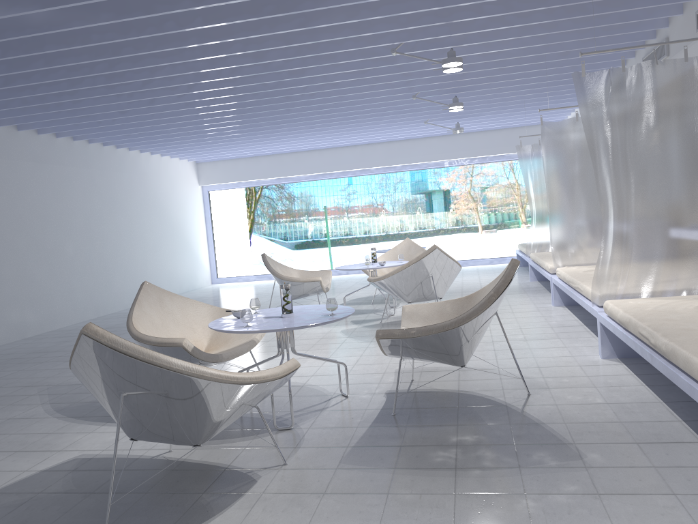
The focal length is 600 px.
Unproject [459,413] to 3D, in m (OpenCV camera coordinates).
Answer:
(0.57, 0.78, 3.12)

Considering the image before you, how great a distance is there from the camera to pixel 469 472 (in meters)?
2.41

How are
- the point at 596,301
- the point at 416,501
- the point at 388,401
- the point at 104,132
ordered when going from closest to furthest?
1. the point at 416,501
2. the point at 388,401
3. the point at 596,301
4. the point at 104,132

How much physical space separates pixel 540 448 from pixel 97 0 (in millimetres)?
3416

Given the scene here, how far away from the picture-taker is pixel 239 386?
88.8 inches

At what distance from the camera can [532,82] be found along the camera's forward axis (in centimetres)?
709

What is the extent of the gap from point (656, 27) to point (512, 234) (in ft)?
25.3

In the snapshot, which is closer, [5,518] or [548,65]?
[5,518]

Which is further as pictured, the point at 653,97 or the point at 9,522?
the point at 653,97

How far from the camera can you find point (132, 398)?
2.27 metres

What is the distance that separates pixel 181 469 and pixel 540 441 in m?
1.60

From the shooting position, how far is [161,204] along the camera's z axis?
10.6 metres

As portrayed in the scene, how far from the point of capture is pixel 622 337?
3339 millimetres

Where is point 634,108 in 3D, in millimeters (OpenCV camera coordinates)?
(1815, -976, 3837)

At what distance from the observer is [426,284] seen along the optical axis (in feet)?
18.6

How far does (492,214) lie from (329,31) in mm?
8737

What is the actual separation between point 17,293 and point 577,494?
22.2 ft

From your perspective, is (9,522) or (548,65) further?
(548,65)

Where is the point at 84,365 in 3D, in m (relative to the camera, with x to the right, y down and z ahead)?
(-0.99, 0.39, 2.26)

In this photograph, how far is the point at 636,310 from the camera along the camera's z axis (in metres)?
3.38

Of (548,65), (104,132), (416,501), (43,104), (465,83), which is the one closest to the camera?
(416,501)

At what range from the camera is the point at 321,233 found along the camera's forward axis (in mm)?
13525

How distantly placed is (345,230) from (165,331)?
965cm
